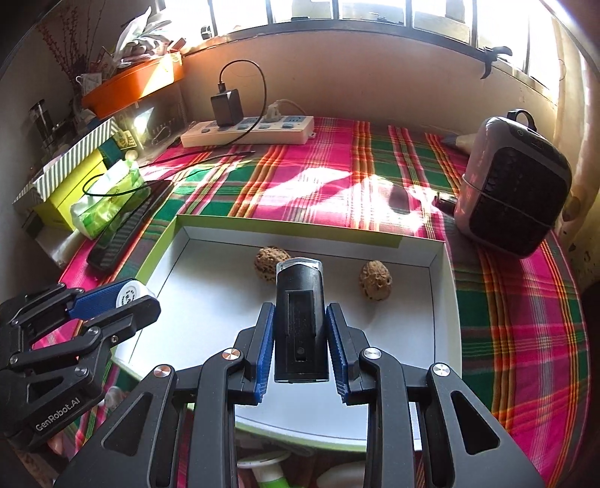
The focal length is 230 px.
Operator: Before I do anything, I need to know how wide the walnut at pixel (375, 278) is. In cm, please. Tell me briefly.
Robot: 2.2cm, roughly.
